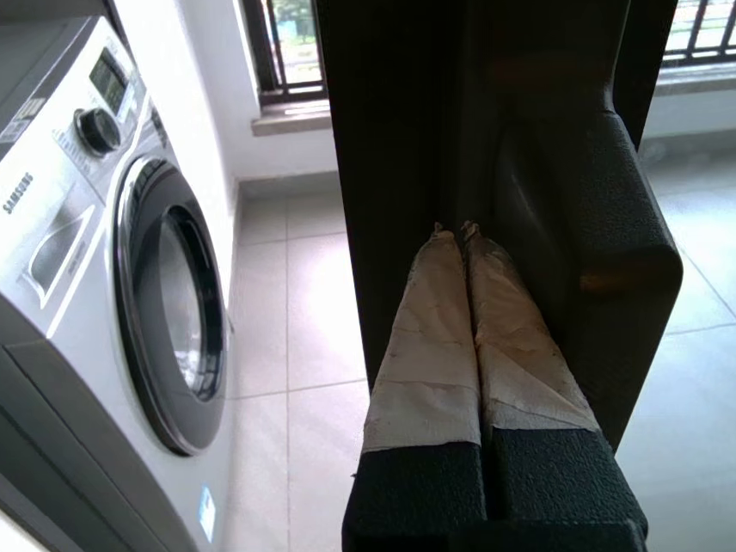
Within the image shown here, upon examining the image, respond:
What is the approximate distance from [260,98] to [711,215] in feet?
4.979

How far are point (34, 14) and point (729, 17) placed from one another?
6.962ft

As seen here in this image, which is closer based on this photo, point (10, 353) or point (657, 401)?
point (10, 353)

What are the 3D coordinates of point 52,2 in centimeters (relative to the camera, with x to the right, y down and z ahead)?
(-47.1, -41.2, 87.7)

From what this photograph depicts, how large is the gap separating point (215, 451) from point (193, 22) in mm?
1175

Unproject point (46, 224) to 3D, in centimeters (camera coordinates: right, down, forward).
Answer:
(-32.9, -5.2, 59.9)

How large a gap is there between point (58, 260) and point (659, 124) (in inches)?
79.00

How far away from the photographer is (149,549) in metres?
0.788

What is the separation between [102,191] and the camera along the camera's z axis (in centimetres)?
72.2

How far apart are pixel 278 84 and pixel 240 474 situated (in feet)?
4.149

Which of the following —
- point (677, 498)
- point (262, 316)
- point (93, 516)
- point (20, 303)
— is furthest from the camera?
point (262, 316)

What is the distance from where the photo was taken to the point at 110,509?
712mm

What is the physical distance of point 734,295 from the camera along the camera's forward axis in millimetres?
1475

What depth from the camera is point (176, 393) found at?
0.820 meters

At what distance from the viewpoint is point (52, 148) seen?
642 millimetres

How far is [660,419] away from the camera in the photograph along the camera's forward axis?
1239 millimetres

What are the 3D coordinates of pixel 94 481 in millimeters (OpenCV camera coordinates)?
(-325, 247, 685)

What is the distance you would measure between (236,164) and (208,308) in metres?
0.876

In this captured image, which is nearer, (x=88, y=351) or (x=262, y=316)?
(x=88, y=351)

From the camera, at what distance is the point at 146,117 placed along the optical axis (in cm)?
92.8

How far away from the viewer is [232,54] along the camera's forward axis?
67.14 inches

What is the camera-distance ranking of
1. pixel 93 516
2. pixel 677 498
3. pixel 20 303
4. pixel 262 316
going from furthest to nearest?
pixel 262 316 → pixel 677 498 → pixel 93 516 → pixel 20 303

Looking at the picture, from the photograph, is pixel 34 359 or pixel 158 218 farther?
pixel 158 218
